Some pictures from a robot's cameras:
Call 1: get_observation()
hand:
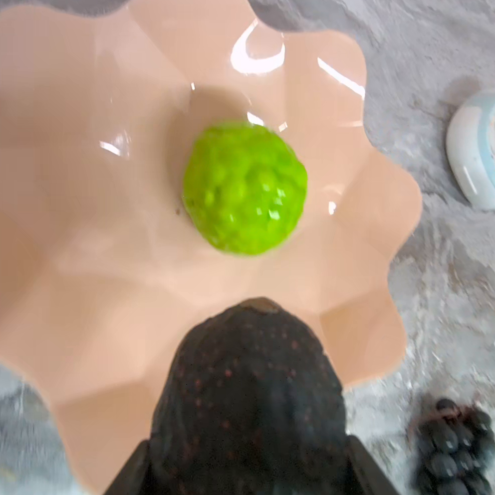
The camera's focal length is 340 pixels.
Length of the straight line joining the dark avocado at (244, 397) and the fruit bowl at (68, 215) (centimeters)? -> About 14.0 cm.
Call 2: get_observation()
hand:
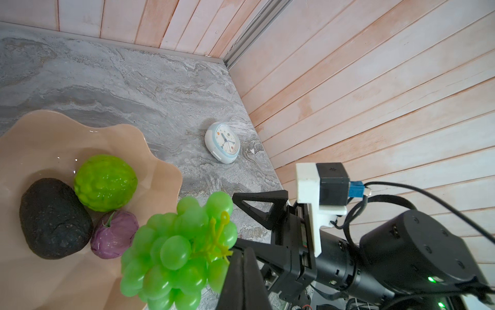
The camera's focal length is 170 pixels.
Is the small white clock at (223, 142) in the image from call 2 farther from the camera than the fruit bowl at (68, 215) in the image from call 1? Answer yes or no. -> Yes.
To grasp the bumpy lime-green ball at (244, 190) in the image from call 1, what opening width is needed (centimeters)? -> About 7.0 cm.
